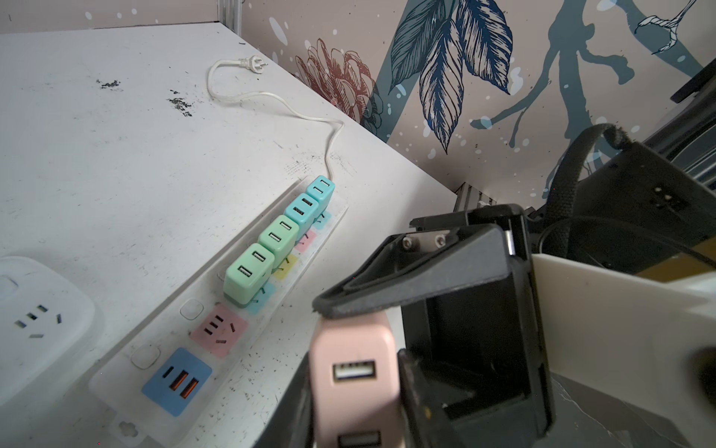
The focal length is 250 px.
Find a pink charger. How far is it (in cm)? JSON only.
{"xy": [351, 357], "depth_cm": 7.2}
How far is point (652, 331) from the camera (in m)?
0.08
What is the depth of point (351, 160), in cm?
50.1
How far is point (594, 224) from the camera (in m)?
0.14
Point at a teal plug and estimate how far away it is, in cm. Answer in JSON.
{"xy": [322, 187], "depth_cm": 31.7}
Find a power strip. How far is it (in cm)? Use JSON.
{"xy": [167, 347], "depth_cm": 20.7}
